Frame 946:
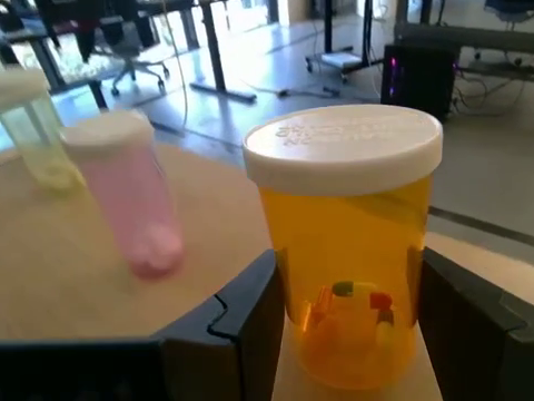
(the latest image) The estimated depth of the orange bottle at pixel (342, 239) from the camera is 79 millimeters.
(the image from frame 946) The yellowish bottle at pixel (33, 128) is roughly 24 millimeters across.
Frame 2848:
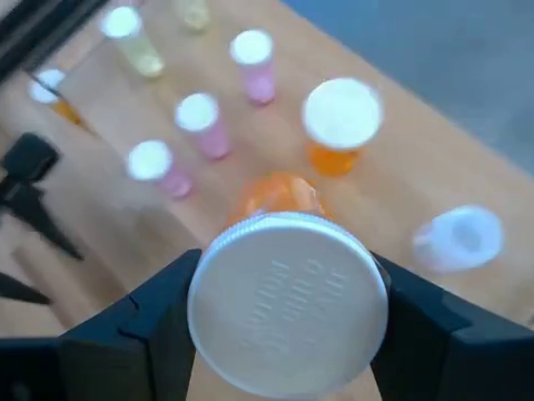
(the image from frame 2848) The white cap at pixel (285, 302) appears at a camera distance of 76 millimeters.
